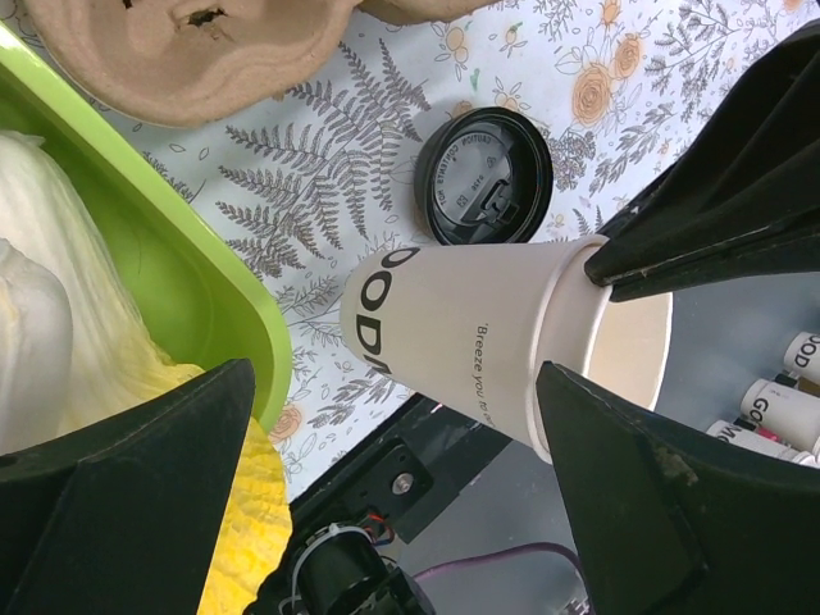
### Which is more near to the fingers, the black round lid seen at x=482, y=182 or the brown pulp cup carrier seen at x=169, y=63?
the brown pulp cup carrier

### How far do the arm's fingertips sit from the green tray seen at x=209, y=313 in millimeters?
148 millimetres

